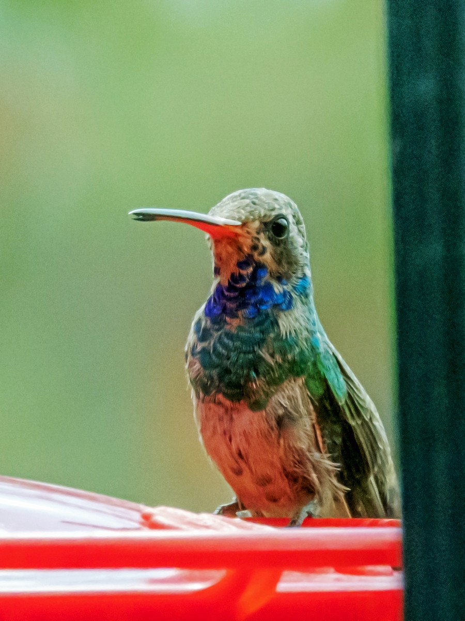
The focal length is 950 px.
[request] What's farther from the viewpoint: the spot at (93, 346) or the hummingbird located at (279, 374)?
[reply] The spot at (93, 346) is the more distant one.
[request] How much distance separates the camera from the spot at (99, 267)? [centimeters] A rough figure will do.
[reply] Maybe 20 cm.
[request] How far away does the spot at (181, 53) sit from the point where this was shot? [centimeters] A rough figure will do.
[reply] Approximately 20 cm.
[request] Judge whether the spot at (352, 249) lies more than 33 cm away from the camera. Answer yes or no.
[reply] no
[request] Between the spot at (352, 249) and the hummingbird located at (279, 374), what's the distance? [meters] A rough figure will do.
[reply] I'd say 0.03 m.
